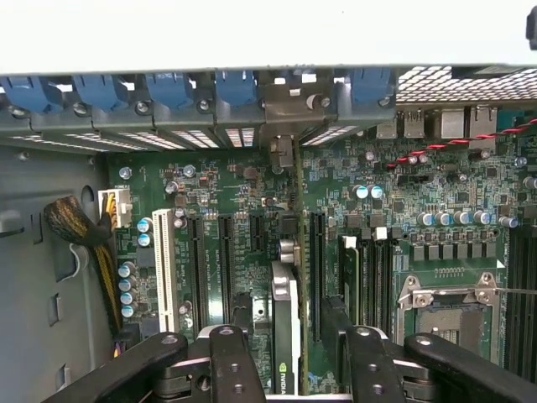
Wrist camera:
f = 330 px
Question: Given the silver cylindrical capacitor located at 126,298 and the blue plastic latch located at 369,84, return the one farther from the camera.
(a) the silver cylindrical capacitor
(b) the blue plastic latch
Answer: a

